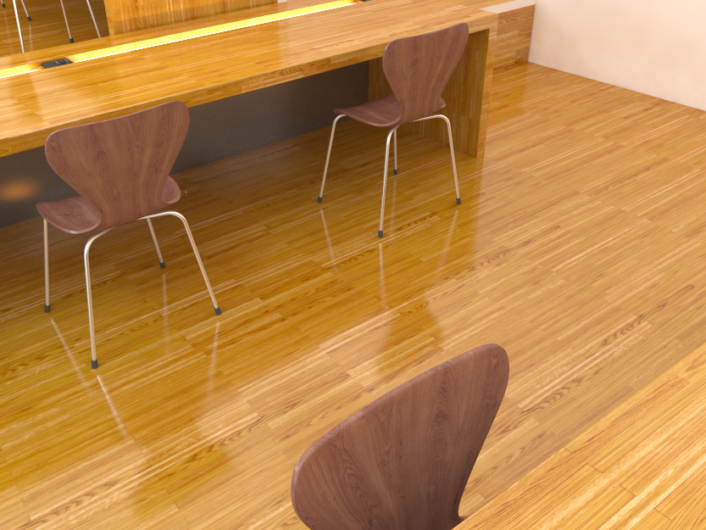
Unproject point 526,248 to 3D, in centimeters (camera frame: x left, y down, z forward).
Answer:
(-61, -6, 267)

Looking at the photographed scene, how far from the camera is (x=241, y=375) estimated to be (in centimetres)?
208

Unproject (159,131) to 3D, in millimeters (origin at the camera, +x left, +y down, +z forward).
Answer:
(500, -346, 1940)

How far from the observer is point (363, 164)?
3289 millimetres

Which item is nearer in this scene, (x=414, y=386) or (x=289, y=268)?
(x=414, y=386)

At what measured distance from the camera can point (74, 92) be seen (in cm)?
227

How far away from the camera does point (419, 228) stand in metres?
2.79

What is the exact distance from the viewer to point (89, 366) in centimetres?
210

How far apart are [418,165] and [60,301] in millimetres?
1606

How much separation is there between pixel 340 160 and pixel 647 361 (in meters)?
1.65

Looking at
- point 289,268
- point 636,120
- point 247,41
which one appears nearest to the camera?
point 289,268

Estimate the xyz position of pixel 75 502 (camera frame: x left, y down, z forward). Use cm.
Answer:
(64, 55, 169)

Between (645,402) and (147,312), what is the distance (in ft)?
5.36

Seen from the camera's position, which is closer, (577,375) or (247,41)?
(577,375)

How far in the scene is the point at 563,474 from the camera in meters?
0.98

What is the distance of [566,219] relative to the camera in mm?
2856

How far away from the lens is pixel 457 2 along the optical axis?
13.8 ft

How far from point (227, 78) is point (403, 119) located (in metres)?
0.63

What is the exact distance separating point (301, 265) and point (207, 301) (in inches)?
14.2

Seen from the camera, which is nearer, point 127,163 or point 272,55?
point 127,163

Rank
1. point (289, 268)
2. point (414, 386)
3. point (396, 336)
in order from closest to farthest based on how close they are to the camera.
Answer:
1. point (414, 386)
2. point (396, 336)
3. point (289, 268)

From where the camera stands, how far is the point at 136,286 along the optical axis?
2461 millimetres

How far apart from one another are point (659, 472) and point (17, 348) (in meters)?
1.83
